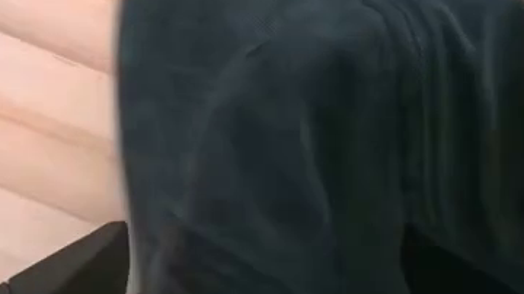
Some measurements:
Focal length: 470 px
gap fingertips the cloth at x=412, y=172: 56 millimetres
